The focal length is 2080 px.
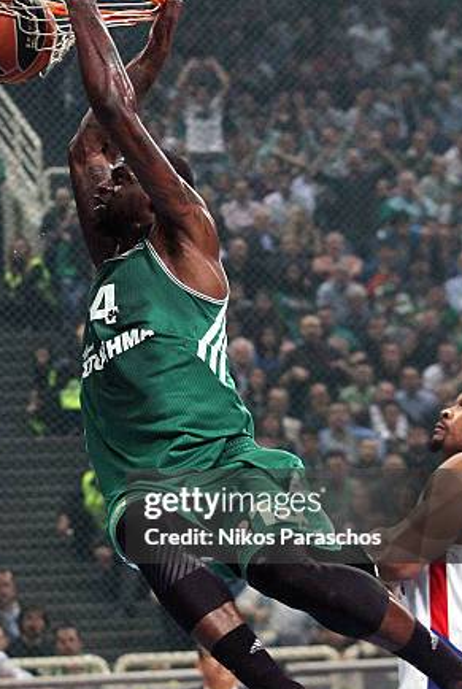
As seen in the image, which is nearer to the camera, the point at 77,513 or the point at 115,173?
the point at 115,173

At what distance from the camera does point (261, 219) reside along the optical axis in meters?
12.0

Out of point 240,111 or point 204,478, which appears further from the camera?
point 240,111

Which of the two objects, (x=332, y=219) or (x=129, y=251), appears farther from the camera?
(x=332, y=219)

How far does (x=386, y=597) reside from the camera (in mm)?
5852

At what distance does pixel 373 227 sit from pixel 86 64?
6.41 metres

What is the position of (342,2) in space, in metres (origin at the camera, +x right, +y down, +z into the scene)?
(0.67, -2.06, 12.54)

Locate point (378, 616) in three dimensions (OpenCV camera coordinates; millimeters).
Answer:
(413, 762, 5812)

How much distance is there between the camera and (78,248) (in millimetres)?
11577

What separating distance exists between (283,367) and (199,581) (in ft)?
19.1

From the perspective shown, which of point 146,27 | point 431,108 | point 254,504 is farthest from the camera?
point 431,108

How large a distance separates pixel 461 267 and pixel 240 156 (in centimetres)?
147

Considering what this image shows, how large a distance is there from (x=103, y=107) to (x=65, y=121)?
232 inches

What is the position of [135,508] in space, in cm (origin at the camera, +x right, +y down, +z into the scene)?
(-27, 47, 590)

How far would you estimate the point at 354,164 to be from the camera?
12.5 metres

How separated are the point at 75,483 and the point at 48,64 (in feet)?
15.3

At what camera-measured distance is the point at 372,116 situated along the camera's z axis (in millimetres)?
12545

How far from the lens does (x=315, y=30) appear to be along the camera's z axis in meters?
12.4

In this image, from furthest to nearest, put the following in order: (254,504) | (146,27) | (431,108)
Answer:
(431,108) → (146,27) → (254,504)

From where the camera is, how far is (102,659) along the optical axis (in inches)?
417

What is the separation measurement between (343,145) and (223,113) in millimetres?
762

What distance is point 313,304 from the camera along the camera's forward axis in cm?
1203

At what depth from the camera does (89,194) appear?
665 centimetres
